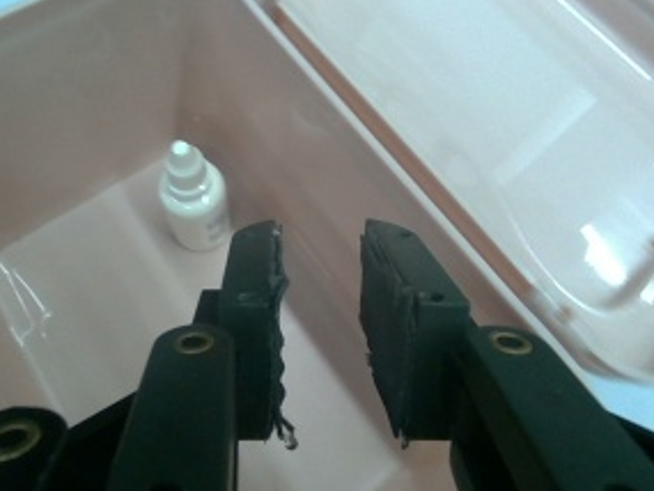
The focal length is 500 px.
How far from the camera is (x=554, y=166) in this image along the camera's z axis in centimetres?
21.3

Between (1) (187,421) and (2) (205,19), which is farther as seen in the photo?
(2) (205,19)

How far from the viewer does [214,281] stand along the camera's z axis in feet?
0.847

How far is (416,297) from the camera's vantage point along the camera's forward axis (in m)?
0.078

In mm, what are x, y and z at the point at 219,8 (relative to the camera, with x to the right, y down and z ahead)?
(-42, -92, 186)

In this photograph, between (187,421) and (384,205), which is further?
(384,205)

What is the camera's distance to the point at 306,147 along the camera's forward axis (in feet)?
0.653

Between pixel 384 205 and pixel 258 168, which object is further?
pixel 258 168

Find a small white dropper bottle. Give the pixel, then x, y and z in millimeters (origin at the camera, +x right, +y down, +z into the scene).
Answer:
[191,200], at (-59, -20, 213)

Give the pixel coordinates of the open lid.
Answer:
(528, 131)

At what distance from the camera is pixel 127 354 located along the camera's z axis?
24.0cm

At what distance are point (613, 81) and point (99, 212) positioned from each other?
0.853ft

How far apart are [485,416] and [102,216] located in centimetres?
24.6

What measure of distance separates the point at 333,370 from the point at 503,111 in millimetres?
144

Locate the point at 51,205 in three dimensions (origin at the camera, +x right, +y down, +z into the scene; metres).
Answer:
(-0.144, -0.021, 0.247)

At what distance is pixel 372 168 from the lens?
6.60 inches

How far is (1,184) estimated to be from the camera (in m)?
0.211

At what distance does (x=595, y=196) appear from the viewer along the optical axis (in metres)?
0.210

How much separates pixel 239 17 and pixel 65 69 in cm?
7.3
